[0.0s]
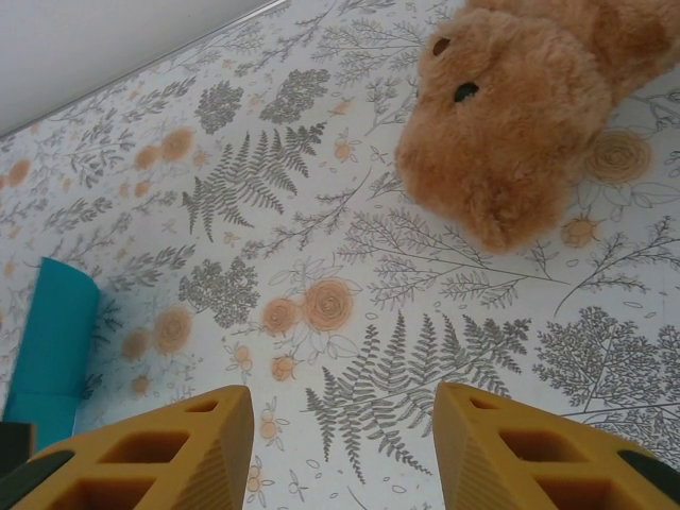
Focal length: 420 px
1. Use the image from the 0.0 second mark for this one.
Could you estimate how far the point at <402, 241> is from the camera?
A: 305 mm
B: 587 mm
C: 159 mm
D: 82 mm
A
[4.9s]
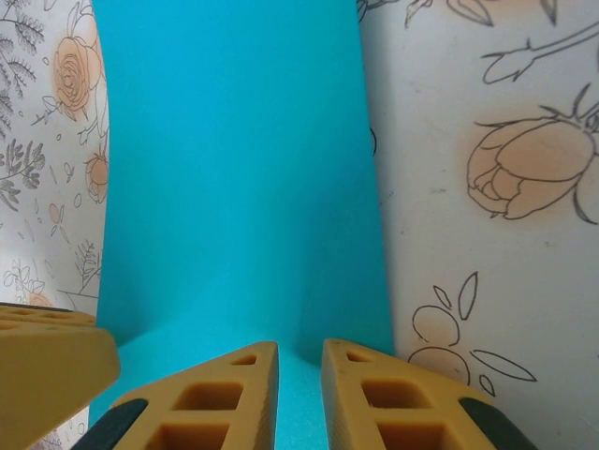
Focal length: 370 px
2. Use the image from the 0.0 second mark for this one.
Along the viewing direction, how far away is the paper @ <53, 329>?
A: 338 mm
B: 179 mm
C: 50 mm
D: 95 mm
A
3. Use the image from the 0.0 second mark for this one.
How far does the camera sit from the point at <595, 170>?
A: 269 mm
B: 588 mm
A
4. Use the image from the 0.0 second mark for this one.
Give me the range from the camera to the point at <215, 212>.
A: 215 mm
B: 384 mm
B
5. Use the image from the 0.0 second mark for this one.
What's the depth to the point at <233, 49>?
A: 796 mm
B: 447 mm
B
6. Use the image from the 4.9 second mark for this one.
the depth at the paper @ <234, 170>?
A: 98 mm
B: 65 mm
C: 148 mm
A
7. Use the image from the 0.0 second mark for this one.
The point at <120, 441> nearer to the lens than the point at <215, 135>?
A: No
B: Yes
B
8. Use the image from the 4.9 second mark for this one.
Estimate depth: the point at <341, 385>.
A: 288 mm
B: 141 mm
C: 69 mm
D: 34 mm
C
